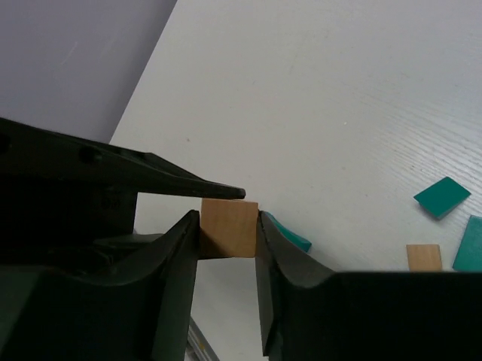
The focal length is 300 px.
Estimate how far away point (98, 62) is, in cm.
63.4
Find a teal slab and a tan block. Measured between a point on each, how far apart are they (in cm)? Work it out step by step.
Teal slab: at (446, 195), depth ≈ 26.3 cm
Tan block: at (228, 221), depth ≈ 13.1 cm
Offset across the image ≈ 19.1 cm
Depth offset = 26.3 - 13.1 = 13.2 cm
Distance = √(offset across the image² + depth offset²) = √(19.1² + 13.2²) = 23.2 cm
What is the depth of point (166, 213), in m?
0.526
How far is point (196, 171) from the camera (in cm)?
49.4
